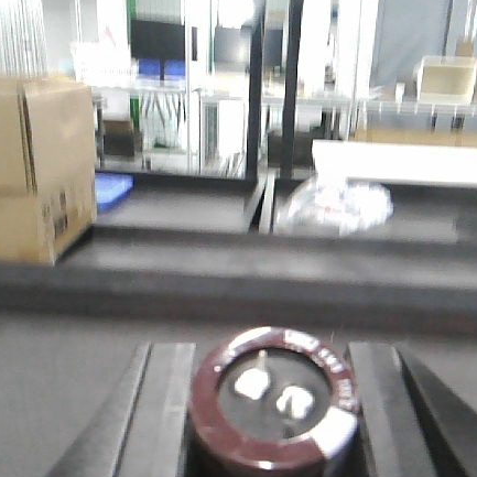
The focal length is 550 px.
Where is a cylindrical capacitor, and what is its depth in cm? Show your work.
Position in the image: (274, 405)
Endpoints: (192, 421), (356, 421)
Size in pixels = 356 - 192 = 164 px
Actual size ≈ 2.6 cm
Depth = focal length · actual size / size in pixels = 550 · 2.6 / 164 = 8.7 cm
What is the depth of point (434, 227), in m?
1.441
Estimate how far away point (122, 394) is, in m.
0.092
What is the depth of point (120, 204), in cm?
159.4
